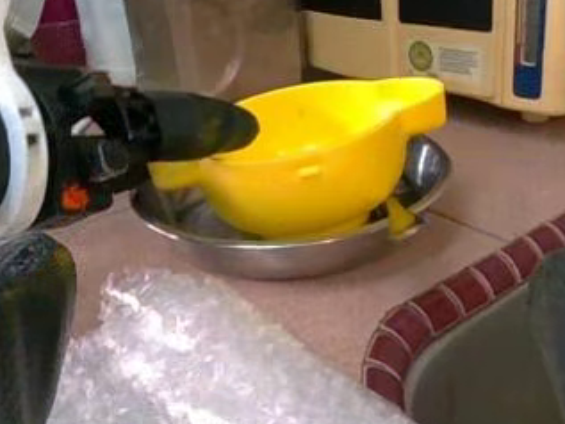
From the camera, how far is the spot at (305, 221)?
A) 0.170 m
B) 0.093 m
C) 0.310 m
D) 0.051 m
C
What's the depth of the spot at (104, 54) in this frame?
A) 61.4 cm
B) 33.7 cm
A
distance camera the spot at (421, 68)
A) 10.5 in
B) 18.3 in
B
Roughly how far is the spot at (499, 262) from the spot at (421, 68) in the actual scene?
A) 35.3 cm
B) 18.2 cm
B
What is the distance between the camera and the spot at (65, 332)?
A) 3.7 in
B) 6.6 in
A
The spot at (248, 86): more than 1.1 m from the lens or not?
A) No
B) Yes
A
